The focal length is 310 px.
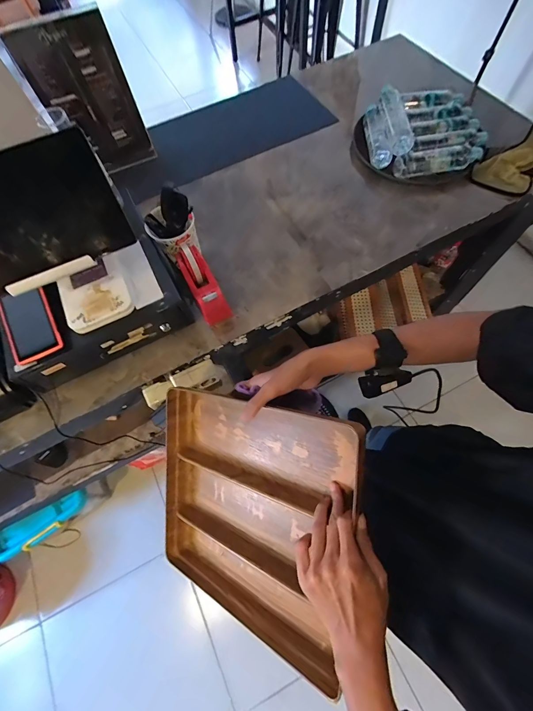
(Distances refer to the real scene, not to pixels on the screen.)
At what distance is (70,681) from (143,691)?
11.82 inches

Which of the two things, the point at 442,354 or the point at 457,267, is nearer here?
the point at 442,354

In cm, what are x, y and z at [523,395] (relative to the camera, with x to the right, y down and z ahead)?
(31.9, 4.9, 37.9)

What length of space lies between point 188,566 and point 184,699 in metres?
1.277

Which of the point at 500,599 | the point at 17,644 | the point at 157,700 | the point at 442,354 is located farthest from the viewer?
the point at 17,644

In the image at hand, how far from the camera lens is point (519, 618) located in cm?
22.3

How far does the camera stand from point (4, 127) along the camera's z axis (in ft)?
2.394

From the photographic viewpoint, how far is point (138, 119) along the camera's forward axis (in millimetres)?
856

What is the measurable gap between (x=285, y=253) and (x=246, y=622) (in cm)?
70.2

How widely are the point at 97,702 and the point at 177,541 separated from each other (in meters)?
1.366

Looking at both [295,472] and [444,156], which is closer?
[295,472]

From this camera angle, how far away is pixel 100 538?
1419 mm

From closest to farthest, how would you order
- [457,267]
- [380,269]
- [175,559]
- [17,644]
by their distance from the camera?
[175,559]
[380,269]
[457,267]
[17,644]

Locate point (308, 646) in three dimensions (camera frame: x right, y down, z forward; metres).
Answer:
(0.056, 0.389, 0.408)

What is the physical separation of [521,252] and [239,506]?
6.311ft

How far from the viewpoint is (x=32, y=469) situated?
3.224ft

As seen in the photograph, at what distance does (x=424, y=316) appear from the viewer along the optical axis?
102.9 cm

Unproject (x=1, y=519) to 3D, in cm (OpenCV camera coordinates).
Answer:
(-85.9, 53.0, 98.8)

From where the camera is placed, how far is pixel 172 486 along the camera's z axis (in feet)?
1.844

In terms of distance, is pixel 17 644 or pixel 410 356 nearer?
pixel 410 356

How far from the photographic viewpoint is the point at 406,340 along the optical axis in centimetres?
39.8

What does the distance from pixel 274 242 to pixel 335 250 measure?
5.93 inches

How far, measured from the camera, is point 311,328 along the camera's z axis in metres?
1.145
